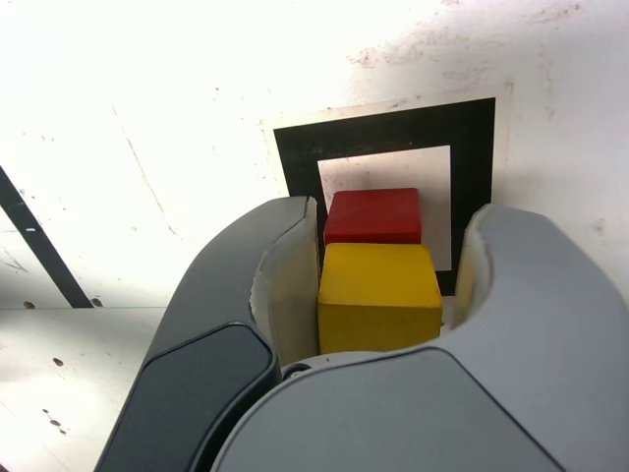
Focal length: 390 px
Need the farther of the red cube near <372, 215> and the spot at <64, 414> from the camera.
The spot at <64, 414>

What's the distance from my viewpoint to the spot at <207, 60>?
17 centimetres

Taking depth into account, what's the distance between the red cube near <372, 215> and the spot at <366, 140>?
4 centimetres

